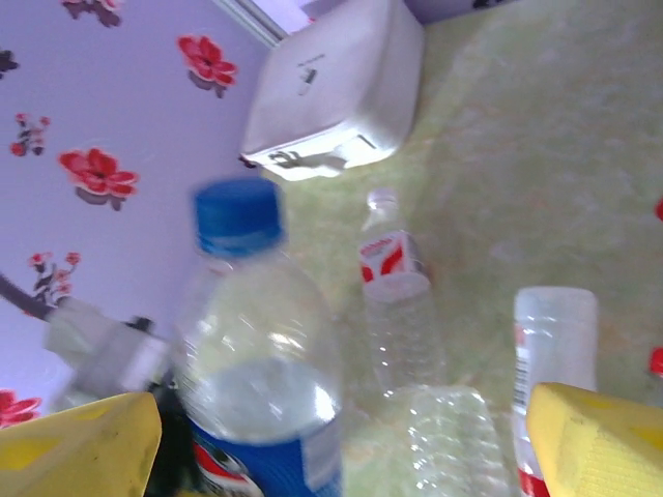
Query: After an up-down flip of the picture, where would the white-labelled bottle located at <404, 326> sit relative to the blue-capped bottle located at <259, 356>: right or left?
Result: Right
Query: Should I tell a person facing the camera to turn to their left from the blue-capped bottle located at <259, 356> to find the white-labelled bottle located at <404, 326>?
Result: Yes
Query: Would the lens need a shorter focus distance for the white-labelled bottle located at <404, 326> than for the blue label located at <300, 466>?
Result: No
